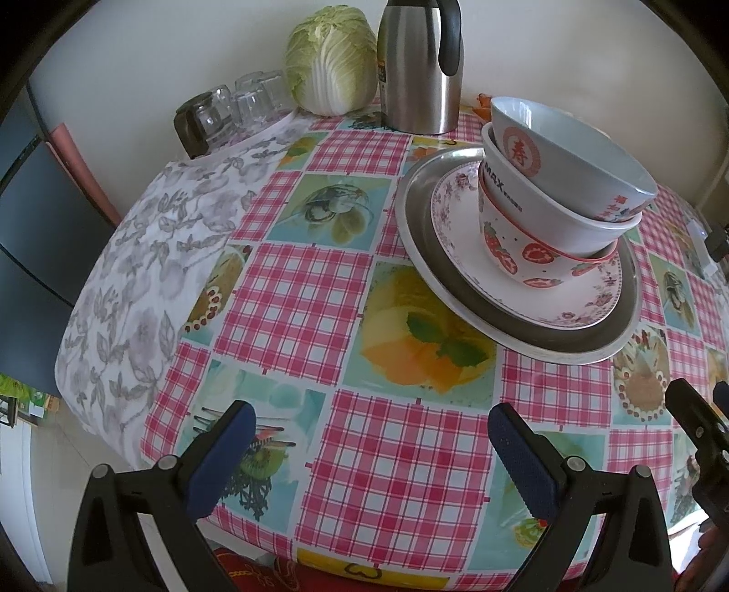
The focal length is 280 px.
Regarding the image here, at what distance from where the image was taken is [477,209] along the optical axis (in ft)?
0.746

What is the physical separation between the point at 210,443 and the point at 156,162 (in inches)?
41.72

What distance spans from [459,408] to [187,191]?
479mm

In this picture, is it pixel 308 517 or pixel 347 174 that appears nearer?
pixel 308 517

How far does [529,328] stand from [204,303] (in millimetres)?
284

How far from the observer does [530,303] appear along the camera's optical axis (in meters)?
0.182

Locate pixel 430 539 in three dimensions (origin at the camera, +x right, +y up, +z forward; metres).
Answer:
(0.042, -0.152, 0.146)

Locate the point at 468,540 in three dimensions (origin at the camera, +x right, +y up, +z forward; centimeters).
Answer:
(7.0, -15.5, 14.2)

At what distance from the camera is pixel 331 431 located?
18.9cm

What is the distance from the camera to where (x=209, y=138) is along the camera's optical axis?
1.255 ft

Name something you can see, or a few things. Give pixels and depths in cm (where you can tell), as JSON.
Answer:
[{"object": "grey floral cloth", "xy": [137, 273], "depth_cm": 28.3}, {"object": "dark panel", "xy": [32, 219]}]

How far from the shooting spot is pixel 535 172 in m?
0.105

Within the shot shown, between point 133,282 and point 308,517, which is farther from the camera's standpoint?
point 133,282

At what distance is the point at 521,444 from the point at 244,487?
0.638 feet

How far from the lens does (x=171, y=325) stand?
0.242 m

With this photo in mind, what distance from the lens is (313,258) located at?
0.842 feet

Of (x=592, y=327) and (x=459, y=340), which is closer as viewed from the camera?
(x=592, y=327)

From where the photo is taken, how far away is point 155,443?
18.7cm
